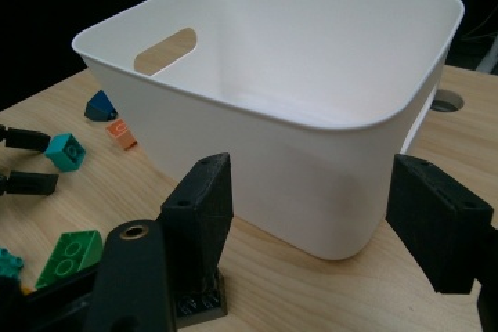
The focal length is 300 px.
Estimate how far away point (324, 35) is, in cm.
29.5
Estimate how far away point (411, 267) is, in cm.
23.2
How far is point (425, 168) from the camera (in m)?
0.09
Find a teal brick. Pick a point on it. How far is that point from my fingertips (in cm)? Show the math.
Where the fingertips would meet: at (309, 183), depth ≈ 11.2 cm
Teal brick: at (67, 150), depth ≈ 34.1 cm
Forward = object depth − fingertip depth = 34.1 − 11.2 = 22.9 cm
Right of the fingertips ≈ -25.9 cm
Down from the fingertips ≈ -2.4 cm
Distance = √(forward² + right² + down²) = √(22.9² + (-25.9)² + (-2.4)²) = 34.7 cm
